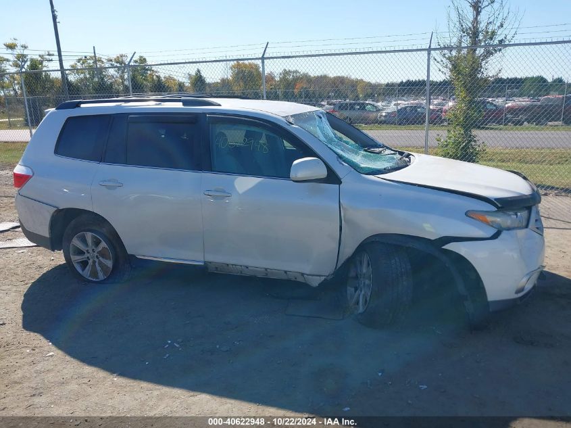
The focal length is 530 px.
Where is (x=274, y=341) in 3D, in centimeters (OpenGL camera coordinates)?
(-9, -103, -433)

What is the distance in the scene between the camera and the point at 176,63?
10.8 meters

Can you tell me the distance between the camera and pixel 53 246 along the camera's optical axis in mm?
5676

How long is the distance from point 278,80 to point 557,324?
7.30 metres

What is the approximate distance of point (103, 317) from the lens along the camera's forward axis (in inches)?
194

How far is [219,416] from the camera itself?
3381 millimetres

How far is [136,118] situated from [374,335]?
3071 mm

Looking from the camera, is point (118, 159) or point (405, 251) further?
point (118, 159)

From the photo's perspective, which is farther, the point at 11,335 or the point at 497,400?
the point at 11,335

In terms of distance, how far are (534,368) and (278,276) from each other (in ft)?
7.04

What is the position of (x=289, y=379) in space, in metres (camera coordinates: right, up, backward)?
(0.03, -1.17, -3.77)

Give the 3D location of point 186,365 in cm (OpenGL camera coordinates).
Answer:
(-74, -114, -402)

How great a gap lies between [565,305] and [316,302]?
222 cm

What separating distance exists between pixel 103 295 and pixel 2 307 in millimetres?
944

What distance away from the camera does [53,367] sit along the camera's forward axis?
4.09 meters

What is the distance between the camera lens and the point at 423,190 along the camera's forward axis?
13.8 feet

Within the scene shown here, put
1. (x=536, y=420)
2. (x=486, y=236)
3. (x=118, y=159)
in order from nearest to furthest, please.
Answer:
1. (x=536, y=420)
2. (x=486, y=236)
3. (x=118, y=159)

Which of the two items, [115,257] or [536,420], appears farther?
[115,257]

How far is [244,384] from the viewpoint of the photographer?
3740 millimetres

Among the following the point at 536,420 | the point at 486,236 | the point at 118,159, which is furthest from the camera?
the point at 118,159

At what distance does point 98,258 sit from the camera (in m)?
5.52

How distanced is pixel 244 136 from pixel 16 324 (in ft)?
8.83

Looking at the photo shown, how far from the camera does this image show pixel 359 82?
9742 millimetres
